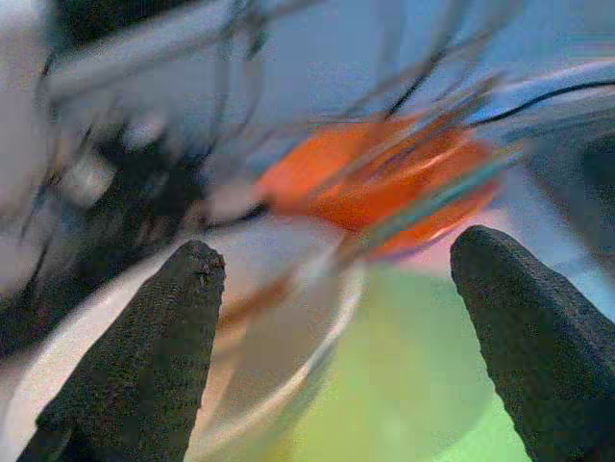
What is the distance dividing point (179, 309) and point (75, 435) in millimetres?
26

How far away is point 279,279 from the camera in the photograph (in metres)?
0.209

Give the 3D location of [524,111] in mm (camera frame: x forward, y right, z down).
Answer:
(450, 250, -146)

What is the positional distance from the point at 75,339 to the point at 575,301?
0.748 feet

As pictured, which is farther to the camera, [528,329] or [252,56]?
[252,56]

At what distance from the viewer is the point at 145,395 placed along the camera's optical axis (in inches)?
2.47

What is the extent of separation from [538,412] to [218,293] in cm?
7.1

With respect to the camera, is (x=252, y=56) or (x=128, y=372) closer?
(x=128, y=372)

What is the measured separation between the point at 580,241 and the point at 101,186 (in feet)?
1.668

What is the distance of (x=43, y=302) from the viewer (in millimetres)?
346

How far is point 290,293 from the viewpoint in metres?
0.200

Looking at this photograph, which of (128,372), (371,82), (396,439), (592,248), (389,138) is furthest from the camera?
(371,82)

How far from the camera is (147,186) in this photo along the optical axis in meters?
0.501

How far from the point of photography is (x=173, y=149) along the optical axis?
1.715 feet

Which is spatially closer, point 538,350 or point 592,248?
point 538,350

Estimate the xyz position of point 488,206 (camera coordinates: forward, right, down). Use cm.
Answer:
(32.8, 15.1, -2.4)

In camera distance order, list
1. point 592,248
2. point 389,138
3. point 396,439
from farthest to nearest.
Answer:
point 389,138 → point 592,248 → point 396,439

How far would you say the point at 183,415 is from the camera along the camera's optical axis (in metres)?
0.074

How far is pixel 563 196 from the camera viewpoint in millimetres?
310

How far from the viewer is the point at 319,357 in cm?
14.0

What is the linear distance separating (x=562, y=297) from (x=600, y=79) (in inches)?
19.14

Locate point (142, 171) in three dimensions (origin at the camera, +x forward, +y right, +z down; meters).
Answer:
(0.498, -0.218, -0.082)
